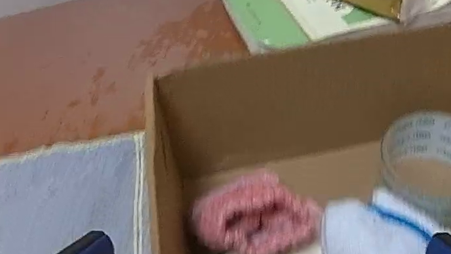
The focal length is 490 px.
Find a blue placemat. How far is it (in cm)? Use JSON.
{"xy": [12, 199], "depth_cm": 37.0}
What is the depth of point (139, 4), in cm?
60.2
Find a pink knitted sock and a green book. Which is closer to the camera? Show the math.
Pink knitted sock: pixel (253, 214), depth ~ 27.5 cm
Green book: pixel (282, 17), depth ~ 51.3 cm
Compare the depths: 27.5 < 51.3
Closer: pink knitted sock
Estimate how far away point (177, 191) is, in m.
0.324
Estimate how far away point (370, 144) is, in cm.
39.4
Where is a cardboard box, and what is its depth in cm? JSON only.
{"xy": [341, 81], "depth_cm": 34.2}
